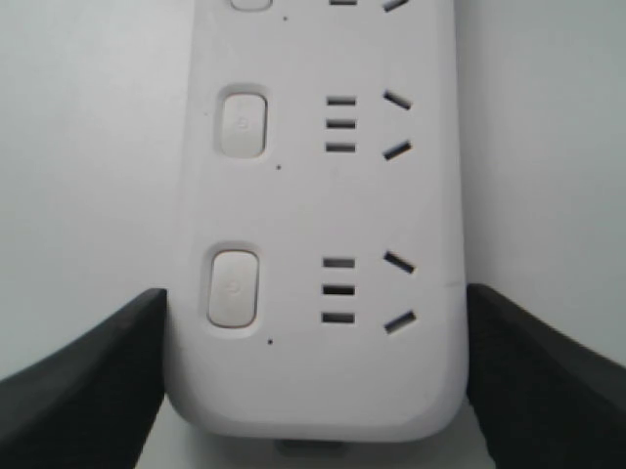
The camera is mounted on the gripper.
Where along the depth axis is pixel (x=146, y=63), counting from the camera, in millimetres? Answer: I'd say 158 millimetres.
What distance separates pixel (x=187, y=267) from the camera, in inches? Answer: 4.2 inches, roughly.
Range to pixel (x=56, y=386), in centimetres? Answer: It's roughly 7.4 centimetres from the lens.
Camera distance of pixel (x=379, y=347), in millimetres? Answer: Around 100 millimetres.
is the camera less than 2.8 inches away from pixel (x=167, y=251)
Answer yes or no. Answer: No.
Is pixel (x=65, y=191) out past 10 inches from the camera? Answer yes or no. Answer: No.
